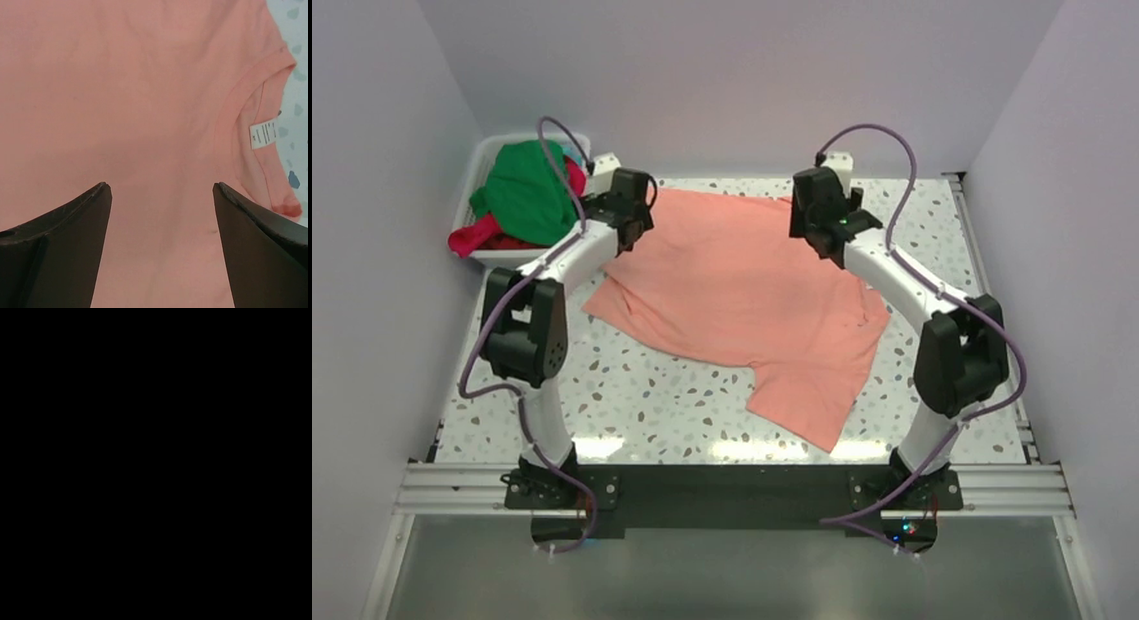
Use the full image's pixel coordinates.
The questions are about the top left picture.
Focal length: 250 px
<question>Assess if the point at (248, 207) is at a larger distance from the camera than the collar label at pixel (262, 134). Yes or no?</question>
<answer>No</answer>
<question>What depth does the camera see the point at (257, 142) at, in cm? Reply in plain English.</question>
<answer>From where the picture was taken, the point at (257, 142) is about 27.1 centimetres away.</answer>
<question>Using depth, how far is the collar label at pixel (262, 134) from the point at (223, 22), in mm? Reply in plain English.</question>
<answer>The actual distance between the collar label at pixel (262, 134) and the point at (223, 22) is close to 126 millimetres.</answer>
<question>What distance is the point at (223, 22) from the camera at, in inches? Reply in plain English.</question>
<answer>In camera coordinates, the point at (223, 22) has a depth of 10.4 inches.</answer>
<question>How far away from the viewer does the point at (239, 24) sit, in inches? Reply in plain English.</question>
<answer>From the lens, the point at (239, 24) is about 10.5 inches away.</answer>
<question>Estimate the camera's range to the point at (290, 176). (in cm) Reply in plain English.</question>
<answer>The z-distance from the camera to the point at (290, 176) is 27.8 centimetres.</answer>
